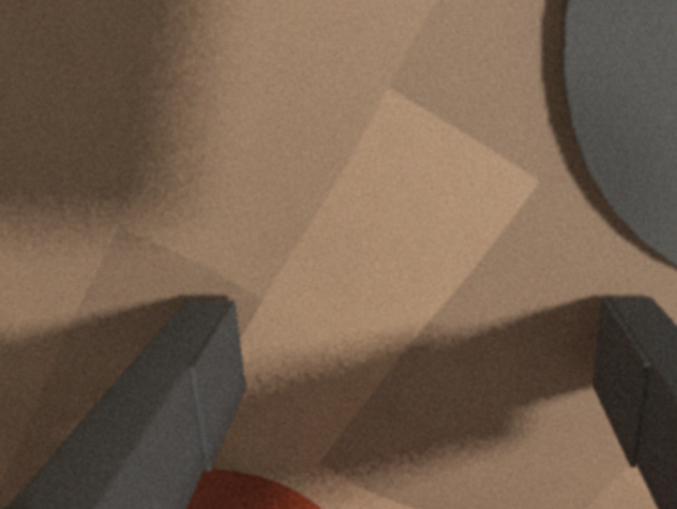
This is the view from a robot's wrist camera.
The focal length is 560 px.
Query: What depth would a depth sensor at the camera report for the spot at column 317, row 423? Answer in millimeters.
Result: It's 128mm away.
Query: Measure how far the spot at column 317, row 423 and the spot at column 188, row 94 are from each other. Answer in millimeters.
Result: Approximately 74mm.
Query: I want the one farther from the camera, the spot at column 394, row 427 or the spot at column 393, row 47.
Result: Probably the spot at column 394, row 427.
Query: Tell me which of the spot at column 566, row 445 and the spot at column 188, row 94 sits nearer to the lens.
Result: The spot at column 188, row 94 is the nearer one.
